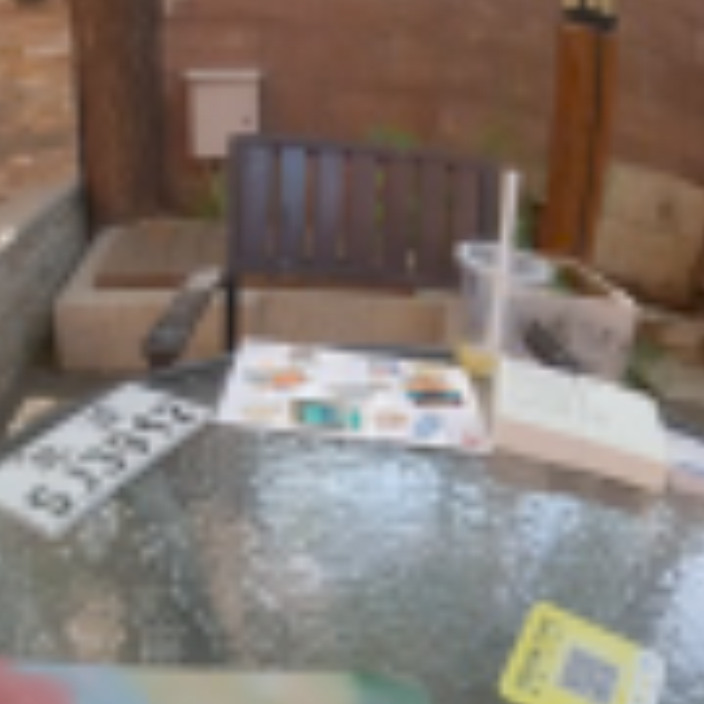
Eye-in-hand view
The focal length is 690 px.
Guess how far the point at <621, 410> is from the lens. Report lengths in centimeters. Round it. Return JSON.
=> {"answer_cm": 56}
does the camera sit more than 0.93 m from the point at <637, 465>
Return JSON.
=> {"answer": false}
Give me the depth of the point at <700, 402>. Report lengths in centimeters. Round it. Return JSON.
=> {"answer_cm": 262}
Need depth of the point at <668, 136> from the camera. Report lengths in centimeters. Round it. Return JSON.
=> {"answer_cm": 341}
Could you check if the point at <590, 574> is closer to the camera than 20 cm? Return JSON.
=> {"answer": false}
